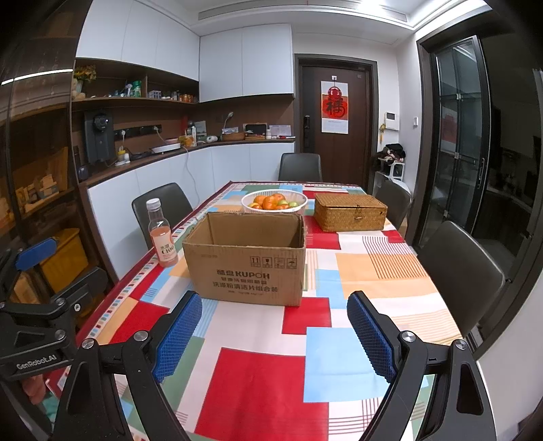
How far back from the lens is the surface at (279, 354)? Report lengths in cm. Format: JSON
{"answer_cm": 32.4}
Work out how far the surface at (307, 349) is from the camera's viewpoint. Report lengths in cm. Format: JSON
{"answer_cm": 33.2}
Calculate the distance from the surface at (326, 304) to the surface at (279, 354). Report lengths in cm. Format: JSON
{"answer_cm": 16.0}
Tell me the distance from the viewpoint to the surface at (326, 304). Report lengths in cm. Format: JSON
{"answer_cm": 43.0}
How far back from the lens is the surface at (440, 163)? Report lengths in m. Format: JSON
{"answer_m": 1.382}
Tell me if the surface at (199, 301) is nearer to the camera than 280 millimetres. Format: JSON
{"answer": true}
